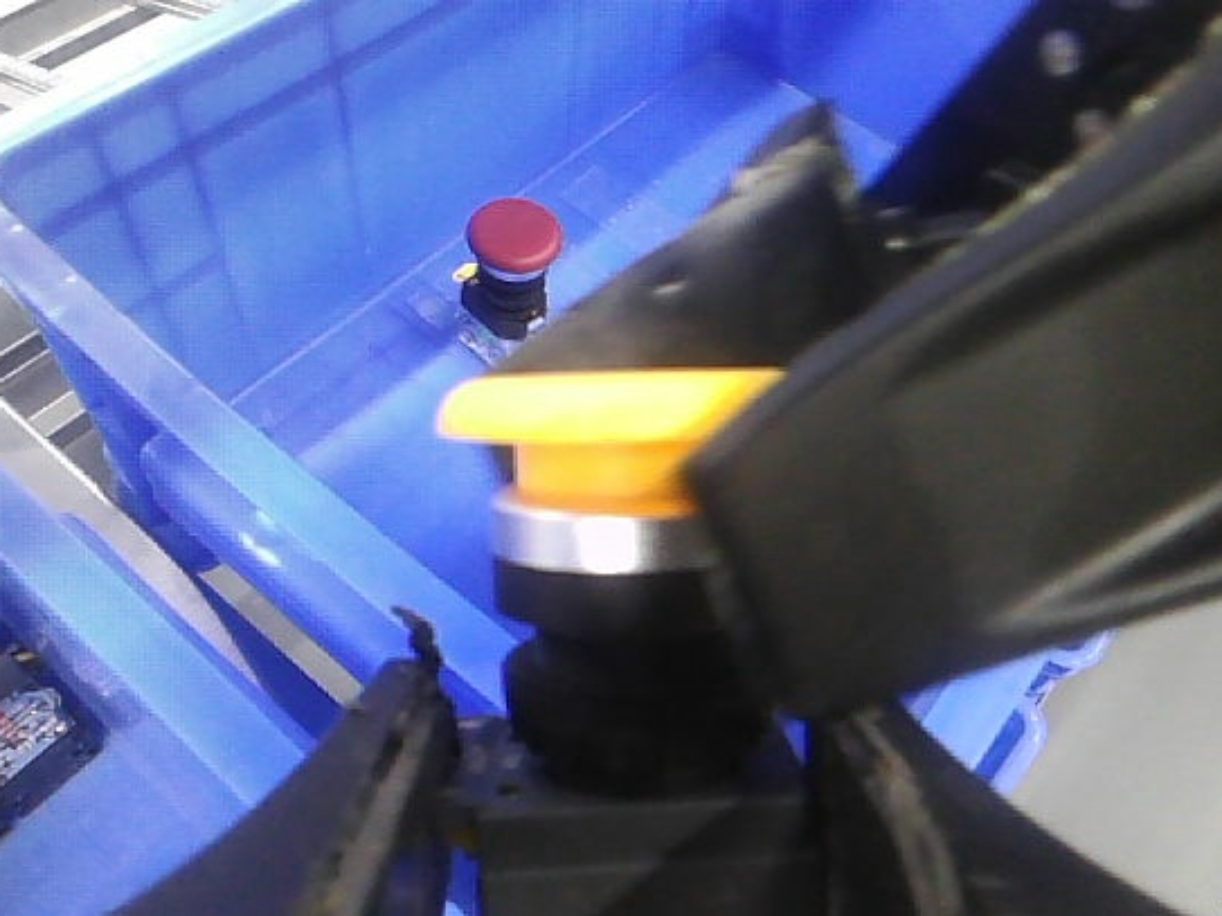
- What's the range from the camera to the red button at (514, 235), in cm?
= 44.2
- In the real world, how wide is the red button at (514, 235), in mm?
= 38
